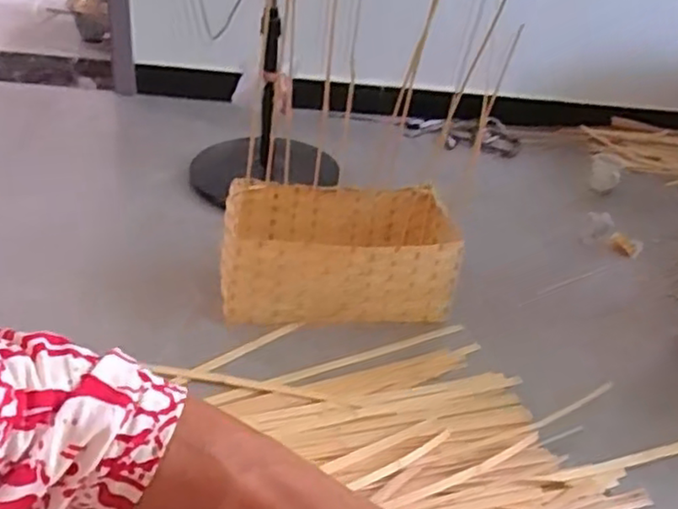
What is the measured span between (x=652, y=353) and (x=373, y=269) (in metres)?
0.581

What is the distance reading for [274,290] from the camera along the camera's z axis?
3.850 ft

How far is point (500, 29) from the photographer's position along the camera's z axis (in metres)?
1.924

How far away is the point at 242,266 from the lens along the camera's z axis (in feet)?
3.716

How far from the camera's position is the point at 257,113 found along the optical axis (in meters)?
1.643

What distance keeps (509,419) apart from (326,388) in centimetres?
30.6

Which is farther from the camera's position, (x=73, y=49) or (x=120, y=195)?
(x=73, y=49)

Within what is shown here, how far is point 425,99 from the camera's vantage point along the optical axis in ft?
6.591

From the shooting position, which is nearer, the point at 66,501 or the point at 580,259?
the point at 66,501

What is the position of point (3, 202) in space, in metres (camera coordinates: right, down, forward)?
(-0.832, -0.128, 1.633)

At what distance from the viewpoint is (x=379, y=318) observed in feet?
4.125

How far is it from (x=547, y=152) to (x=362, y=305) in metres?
0.978

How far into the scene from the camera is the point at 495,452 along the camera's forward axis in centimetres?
102.1

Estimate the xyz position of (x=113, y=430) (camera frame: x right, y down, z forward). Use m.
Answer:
(-0.100, 0.077, 0.290)

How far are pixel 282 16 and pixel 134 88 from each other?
815mm

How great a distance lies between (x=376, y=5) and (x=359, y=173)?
542mm

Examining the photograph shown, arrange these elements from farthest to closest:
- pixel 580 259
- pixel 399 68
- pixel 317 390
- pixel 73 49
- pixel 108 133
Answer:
pixel 73 49 > pixel 399 68 > pixel 108 133 > pixel 580 259 > pixel 317 390

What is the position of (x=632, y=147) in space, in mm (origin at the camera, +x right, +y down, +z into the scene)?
(937, -342, 2100)

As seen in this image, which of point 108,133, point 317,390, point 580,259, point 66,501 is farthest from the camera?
point 108,133

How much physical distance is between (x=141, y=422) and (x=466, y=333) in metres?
1.016

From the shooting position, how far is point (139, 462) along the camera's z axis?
292mm

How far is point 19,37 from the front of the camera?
239.8 cm

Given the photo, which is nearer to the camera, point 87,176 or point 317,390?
point 317,390
